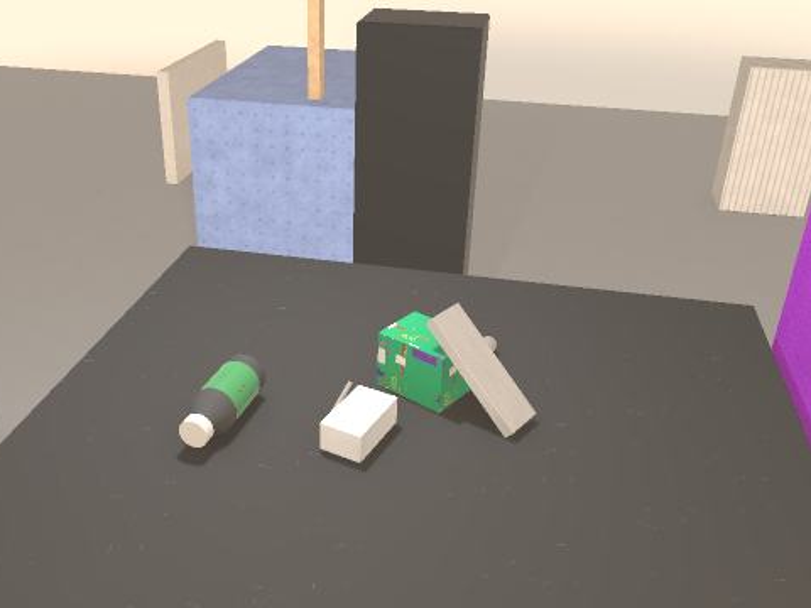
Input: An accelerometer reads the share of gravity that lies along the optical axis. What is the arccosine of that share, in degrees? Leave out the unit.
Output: 62
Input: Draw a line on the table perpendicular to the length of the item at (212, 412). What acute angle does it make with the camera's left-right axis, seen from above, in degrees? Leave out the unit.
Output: 15
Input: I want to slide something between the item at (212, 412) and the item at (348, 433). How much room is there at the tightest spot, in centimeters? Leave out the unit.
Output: 9
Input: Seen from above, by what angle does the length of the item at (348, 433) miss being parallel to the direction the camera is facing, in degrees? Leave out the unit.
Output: 25
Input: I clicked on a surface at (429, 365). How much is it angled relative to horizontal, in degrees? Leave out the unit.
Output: 89
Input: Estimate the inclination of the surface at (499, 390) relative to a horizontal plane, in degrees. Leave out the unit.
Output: 41
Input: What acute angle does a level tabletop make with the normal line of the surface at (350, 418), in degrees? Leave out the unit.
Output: 90
